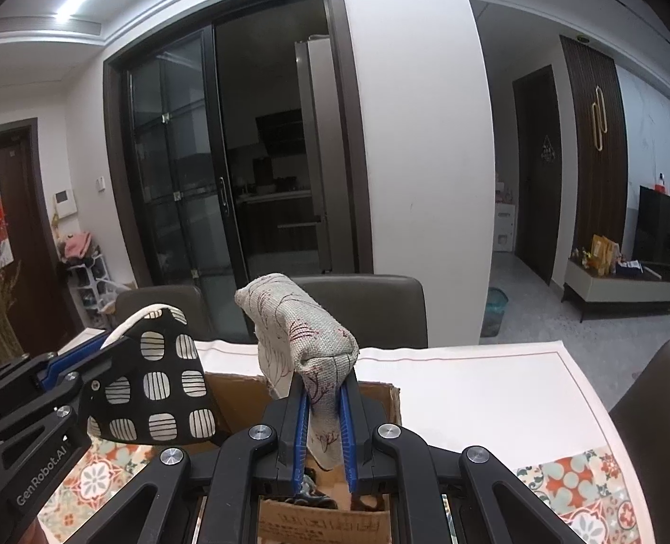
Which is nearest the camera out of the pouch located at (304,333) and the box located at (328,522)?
pouch

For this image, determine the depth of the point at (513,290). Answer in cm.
225.1

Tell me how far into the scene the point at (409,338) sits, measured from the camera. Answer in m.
0.622

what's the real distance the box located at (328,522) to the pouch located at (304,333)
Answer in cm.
17.7

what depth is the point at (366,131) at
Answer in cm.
116.6

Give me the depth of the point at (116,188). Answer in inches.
56.6

